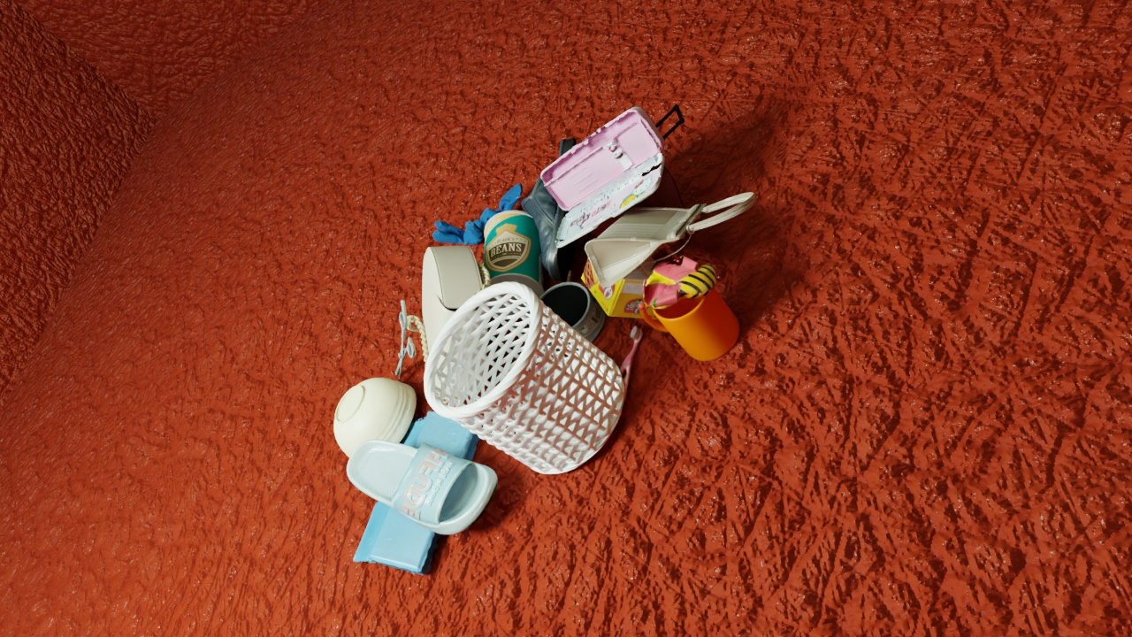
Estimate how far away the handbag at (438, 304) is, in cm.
121.7
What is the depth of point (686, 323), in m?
0.992
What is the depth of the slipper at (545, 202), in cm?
128.8
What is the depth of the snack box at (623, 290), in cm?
112.8
